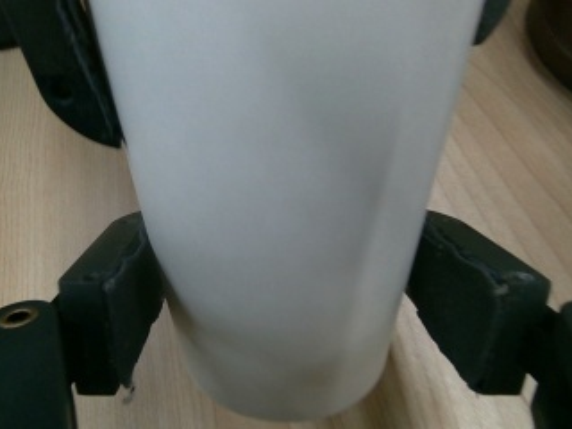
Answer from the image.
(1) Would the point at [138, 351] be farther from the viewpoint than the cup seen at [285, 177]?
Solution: Yes.
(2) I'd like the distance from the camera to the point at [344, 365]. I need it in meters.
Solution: 0.082
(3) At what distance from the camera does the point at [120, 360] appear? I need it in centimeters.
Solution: 6.7
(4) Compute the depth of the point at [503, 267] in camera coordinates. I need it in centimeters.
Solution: 7.0
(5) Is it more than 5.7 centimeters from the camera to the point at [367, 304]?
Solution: Yes.
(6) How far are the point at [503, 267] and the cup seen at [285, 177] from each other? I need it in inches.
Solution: 1.7
